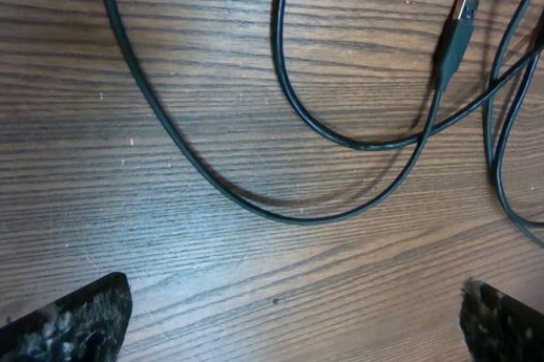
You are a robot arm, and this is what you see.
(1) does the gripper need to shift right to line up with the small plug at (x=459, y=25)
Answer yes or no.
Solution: Yes
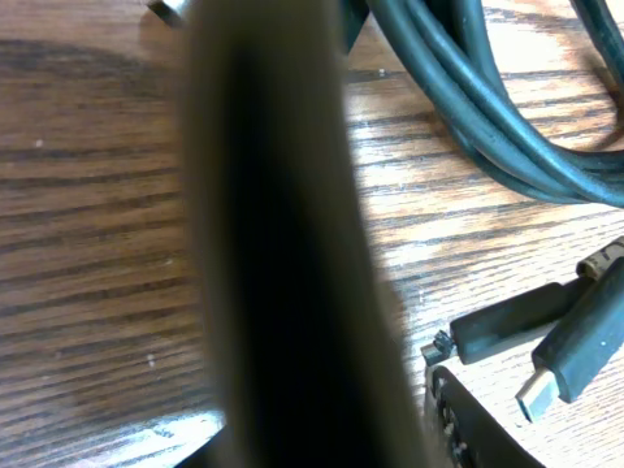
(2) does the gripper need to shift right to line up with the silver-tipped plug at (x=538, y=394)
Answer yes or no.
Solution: Yes
